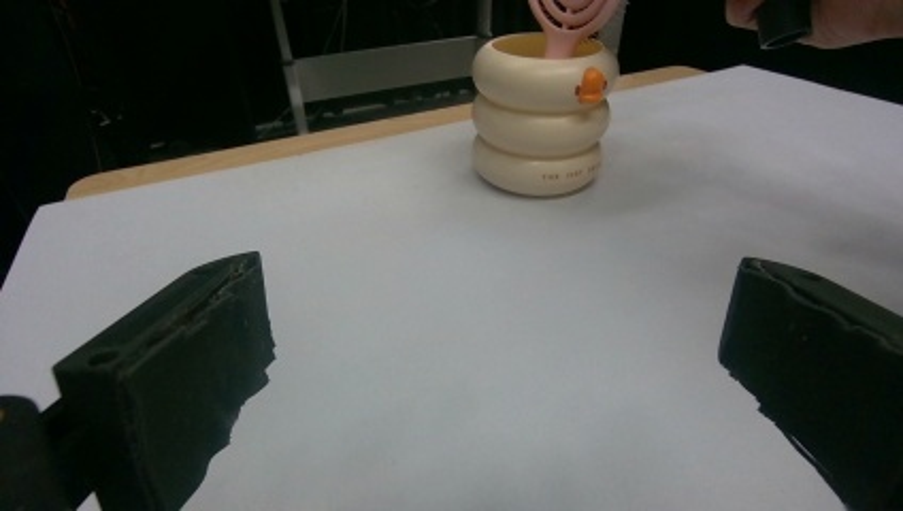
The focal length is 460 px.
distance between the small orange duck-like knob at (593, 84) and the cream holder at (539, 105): 3.6 cm.
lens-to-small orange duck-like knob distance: 29.8 cm.
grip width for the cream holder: 9.5 cm.
